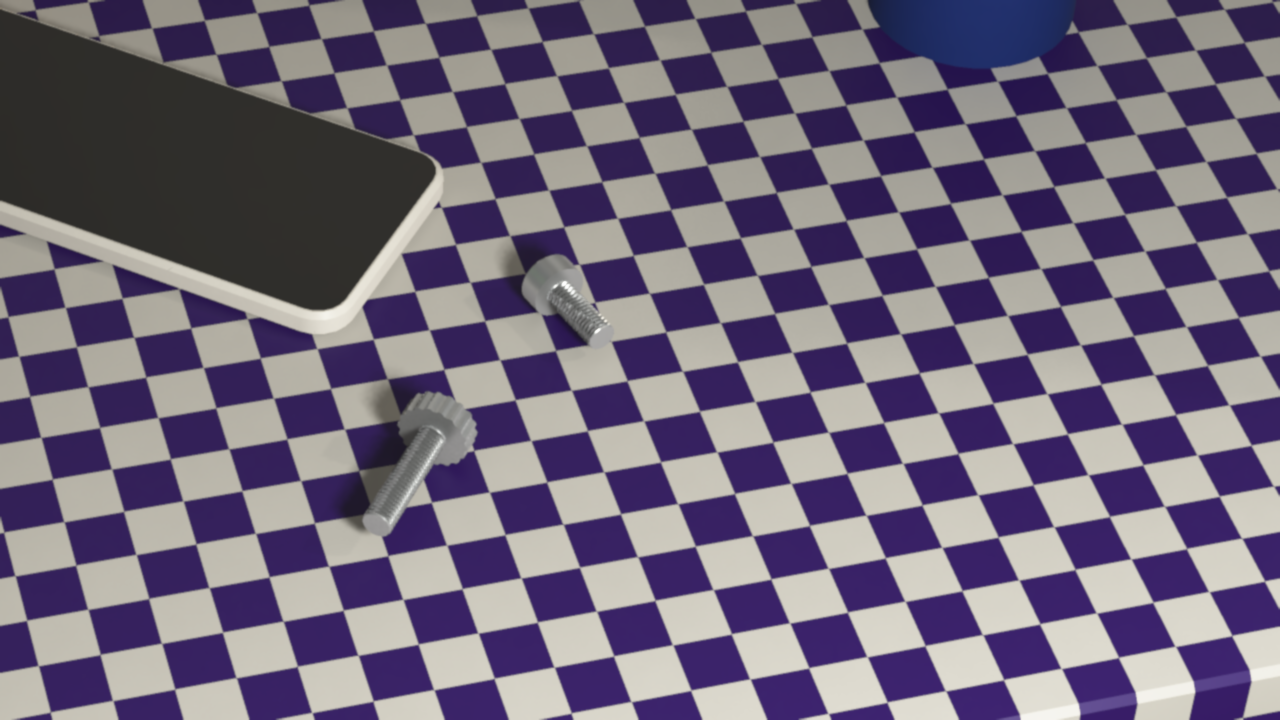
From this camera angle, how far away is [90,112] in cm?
115.3

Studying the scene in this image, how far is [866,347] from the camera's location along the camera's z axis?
1116mm

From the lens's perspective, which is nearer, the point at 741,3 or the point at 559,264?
the point at 559,264

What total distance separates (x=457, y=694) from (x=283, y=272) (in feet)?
0.478

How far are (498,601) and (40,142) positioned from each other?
199 mm

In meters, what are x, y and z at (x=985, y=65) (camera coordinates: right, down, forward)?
(0.098, -0.083, 1.198)

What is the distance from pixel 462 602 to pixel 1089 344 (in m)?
0.191

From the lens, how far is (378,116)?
1.170 metres

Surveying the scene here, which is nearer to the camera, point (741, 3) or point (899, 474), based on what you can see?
point (899, 474)

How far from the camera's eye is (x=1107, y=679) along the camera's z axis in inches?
40.83

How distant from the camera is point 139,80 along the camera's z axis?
116.3 centimetres

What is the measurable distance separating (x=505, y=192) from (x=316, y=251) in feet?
0.201

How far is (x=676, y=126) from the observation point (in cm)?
117.4

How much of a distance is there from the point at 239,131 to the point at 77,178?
0.047m

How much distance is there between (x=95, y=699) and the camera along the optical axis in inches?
39.96

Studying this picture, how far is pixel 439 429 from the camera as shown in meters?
1.067

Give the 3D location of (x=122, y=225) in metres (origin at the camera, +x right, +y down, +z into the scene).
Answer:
(-0.137, -0.036, 1.121)

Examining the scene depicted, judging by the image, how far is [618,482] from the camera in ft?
3.529

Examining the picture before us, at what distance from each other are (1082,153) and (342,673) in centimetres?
28.0

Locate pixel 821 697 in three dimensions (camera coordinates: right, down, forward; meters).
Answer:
(0.044, 0.082, 1.028)

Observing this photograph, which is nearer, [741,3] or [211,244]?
[211,244]
